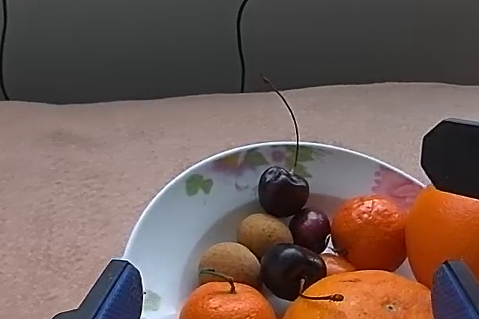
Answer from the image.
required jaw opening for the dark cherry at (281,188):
2.4 centimetres
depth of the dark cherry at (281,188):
21.6 centimetres
